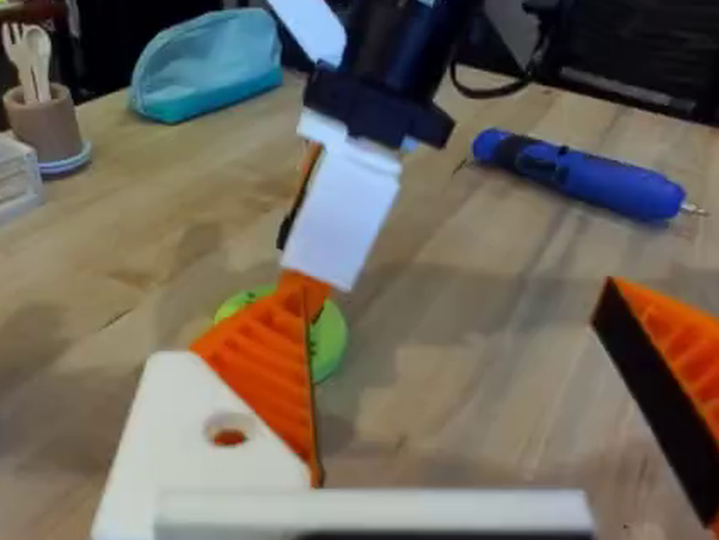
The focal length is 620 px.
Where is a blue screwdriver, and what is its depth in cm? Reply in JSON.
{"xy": [607, 183], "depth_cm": 58.3}
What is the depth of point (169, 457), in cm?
10.0
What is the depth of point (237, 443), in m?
0.107
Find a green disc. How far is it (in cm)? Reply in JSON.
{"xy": [331, 327], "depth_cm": 41.1}
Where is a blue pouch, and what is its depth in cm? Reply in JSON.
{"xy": [210, 62], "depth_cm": 72.0}
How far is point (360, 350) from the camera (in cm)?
42.1
